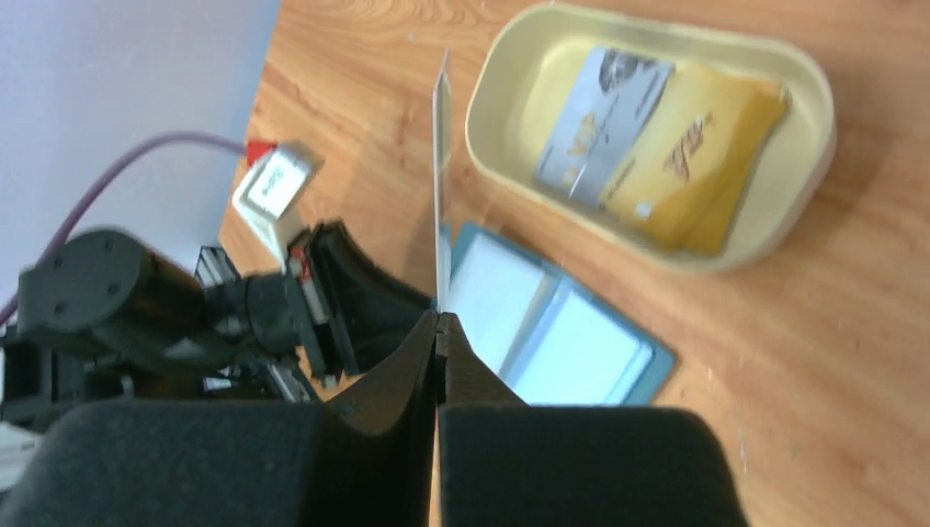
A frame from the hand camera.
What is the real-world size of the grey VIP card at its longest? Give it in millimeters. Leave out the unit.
85
